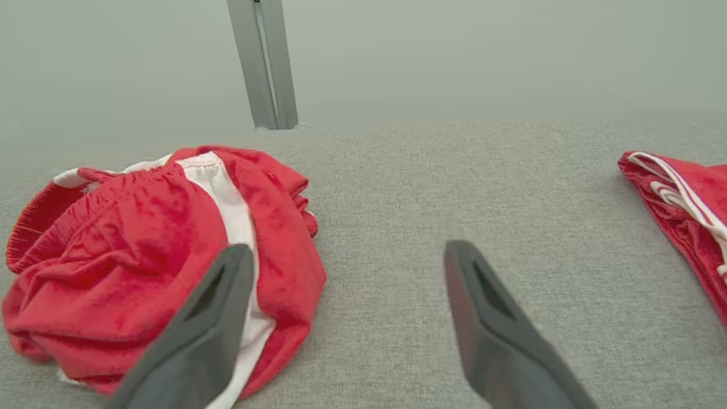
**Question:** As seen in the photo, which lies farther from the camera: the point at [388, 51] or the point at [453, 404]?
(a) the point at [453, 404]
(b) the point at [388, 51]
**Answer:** (b) the point at [388, 51]

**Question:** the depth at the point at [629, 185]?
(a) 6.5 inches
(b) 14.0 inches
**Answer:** (b) 14.0 inches

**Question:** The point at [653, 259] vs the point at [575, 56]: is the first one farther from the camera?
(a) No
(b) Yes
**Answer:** (a) No

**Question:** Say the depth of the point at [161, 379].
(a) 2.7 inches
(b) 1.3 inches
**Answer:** (a) 2.7 inches

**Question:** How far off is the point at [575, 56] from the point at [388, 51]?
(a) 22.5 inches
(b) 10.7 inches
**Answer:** (b) 10.7 inches

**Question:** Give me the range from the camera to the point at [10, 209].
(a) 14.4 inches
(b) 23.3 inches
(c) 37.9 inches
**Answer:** (a) 14.4 inches

